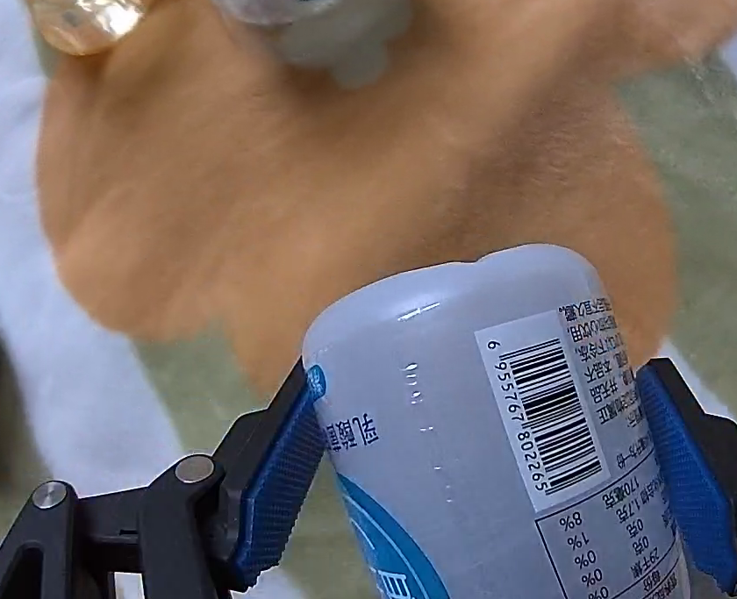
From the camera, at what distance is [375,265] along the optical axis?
155 mm

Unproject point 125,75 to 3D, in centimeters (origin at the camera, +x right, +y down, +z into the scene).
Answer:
(-10.1, -8.3, 18.7)

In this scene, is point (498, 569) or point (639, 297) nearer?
point (498, 569)

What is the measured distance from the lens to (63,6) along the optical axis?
16.9 centimetres

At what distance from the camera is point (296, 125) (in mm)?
168

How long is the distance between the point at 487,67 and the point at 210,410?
138mm

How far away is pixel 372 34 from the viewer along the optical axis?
16.2cm

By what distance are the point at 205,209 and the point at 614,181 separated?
13.0 centimetres

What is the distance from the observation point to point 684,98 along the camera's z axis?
5.60 inches

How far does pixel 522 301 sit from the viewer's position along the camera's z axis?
0.089 metres

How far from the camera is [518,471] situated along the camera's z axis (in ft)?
0.274

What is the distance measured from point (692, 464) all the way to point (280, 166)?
0.466ft

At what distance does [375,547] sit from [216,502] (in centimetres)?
3.3

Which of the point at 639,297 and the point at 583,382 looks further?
the point at 639,297

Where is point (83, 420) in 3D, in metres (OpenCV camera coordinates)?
(-0.108, 0.047, 0.179)

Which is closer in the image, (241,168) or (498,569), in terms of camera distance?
(498,569)

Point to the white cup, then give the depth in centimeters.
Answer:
[503, 481], 8.4 centimeters

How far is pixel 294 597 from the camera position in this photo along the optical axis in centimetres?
15.8
